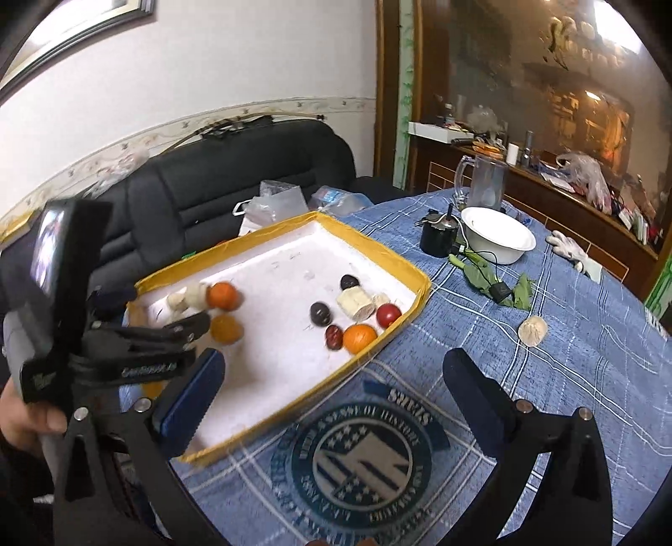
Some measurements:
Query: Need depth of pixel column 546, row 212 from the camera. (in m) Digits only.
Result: 0.643
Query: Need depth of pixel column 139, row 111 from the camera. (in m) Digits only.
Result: 0.696
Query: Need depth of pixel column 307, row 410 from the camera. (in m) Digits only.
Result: 0.212
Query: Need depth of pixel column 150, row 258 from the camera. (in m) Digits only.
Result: 0.782
